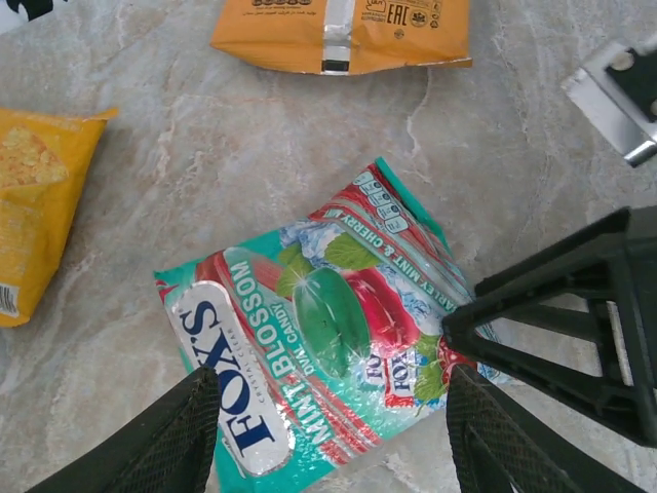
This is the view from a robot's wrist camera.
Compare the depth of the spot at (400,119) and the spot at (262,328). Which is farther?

The spot at (400,119)

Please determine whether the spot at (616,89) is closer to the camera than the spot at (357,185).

Yes

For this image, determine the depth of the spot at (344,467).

20.5 centimetres

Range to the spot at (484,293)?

21.0 centimetres

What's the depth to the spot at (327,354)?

18.6 centimetres

